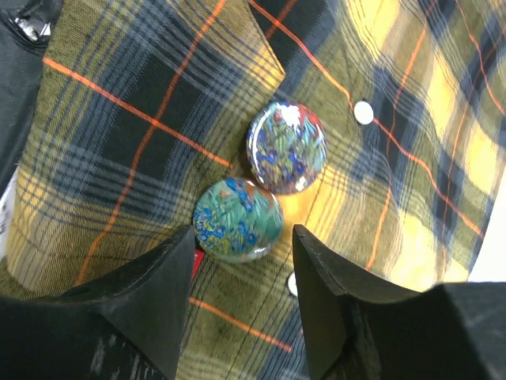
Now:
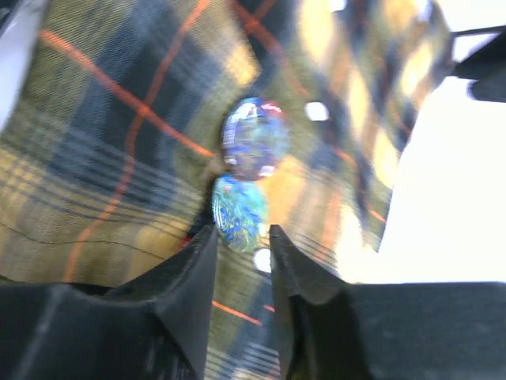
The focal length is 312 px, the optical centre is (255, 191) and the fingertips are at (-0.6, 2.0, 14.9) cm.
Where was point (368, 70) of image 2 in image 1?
[455, 54]
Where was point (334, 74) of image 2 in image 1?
[401, 63]
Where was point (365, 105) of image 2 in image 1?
[451, 96]
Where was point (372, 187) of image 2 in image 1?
[463, 192]
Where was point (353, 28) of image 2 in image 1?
[433, 4]
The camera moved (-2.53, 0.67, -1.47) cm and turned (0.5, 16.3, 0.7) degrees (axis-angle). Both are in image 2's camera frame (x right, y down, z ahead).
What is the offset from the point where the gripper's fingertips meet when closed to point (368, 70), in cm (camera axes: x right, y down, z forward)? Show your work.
In image 1: (455, 54)
Lens distortion: small, but the parallax is too slight for a reliable depth
Estimated depth ≈ 29.9 cm
Right of the camera = (x - centre x) × depth / focal length = (368 - 255) × 29.9 / 312 = 10.8 cm
Down from the camera = (y - centre y) × depth / focal length = (70 - 191) × 29.9 / 312 = -11.6 cm
Offset = (right, down, depth) - fingertips = (10.8, -11.6, 29.9) - (-0.6, 2.0, 14.9) = (11.4, -13.6, 15.0) cm
Between the fingers? no
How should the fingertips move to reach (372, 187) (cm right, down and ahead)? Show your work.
In image 1: (463, 192)
Lens distortion: small
With the camera's turn undone = (463, 192) rotated by (-0.5, -16.3, -0.7) degrees = (353, 193)
Shift in x = 353 - 372 = -19 px
Pixels from centre = 353 - 255 = 98 px
Depth = (focal length × move right - pixels from centre × move ahead) / shift = (312 × (-2.53) - 98 × (-1.47)) / (-19) = (-789.36 - (-144.06)) / (-19) = -645.3 / (-19) = 34.0 cm
Right of the camera ≈ 12.9 cm
Down from the camera ≈ -0.5 cm
Offset = (right, down, depth) - fingertips = (12.9, -0.5, 34.0) - (-0.6, 2.0, 14.9) = (13.5, -2.5, 19.1) cm
Between the fingers? no
